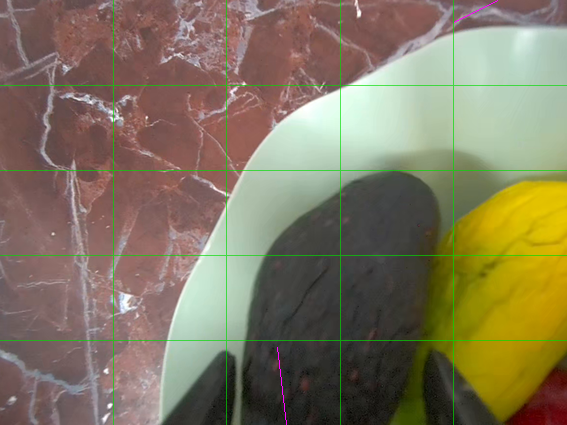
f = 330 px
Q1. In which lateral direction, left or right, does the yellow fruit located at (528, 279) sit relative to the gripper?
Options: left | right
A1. right

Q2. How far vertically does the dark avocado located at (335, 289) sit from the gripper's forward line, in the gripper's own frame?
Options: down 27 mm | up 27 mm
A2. up 27 mm

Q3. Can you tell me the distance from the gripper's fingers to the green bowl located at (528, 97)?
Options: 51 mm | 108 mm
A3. 108 mm

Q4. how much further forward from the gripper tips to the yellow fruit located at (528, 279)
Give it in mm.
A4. 17 mm.

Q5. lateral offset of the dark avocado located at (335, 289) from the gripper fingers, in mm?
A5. Right 4 mm.

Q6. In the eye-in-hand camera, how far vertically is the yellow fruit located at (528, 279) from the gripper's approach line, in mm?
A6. Up 14 mm.

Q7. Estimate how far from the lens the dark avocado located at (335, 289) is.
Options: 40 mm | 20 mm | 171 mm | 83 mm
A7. 83 mm

